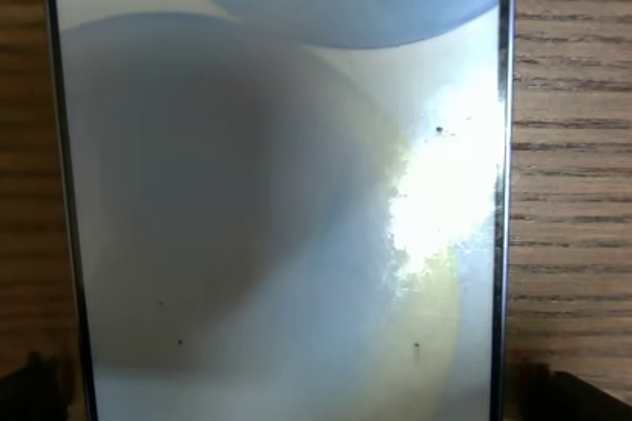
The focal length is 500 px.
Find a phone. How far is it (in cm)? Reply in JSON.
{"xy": [281, 68], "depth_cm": 7.9}
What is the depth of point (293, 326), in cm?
8.5
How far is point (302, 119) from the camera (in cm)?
8.0
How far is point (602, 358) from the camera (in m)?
0.099
